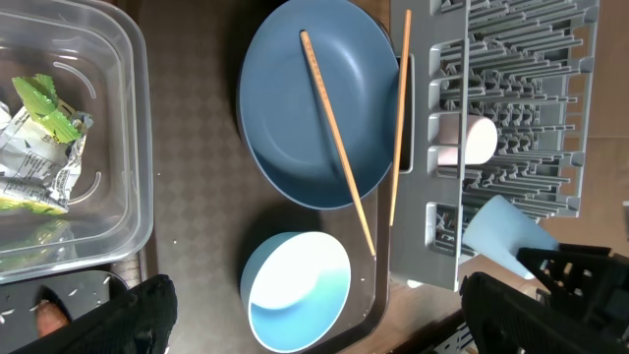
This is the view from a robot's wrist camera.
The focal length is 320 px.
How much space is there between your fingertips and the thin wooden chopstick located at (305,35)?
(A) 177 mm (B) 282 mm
(B) 282 mm

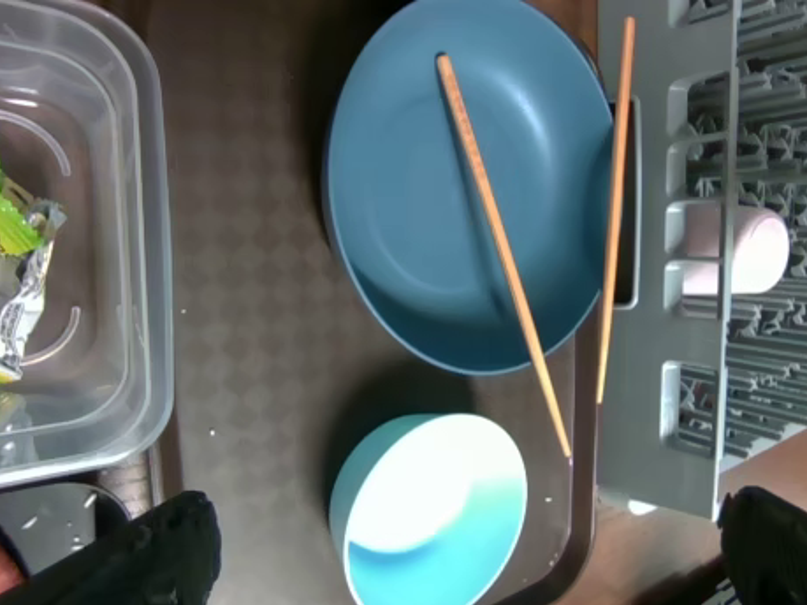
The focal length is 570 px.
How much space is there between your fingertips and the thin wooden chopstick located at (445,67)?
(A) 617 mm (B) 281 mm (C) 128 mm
(B) 281 mm

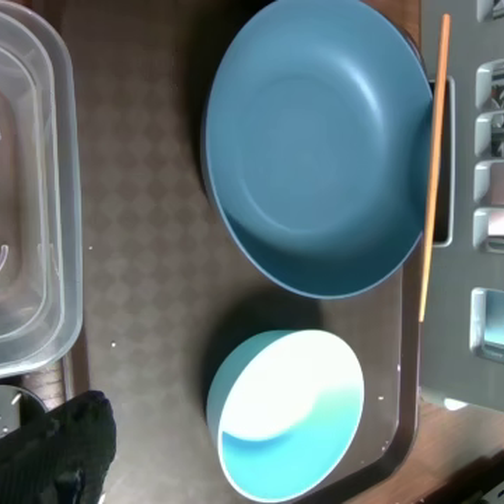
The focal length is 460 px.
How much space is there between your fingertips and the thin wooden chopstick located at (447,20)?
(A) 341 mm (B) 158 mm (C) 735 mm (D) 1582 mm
(A) 341 mm

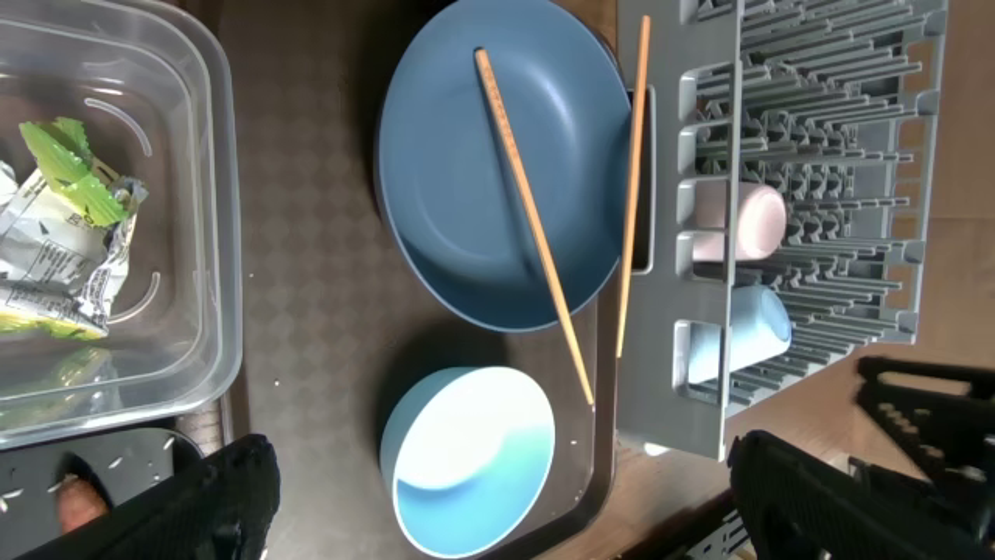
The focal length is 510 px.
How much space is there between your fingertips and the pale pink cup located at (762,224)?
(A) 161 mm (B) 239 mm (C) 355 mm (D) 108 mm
(C) 355 mm

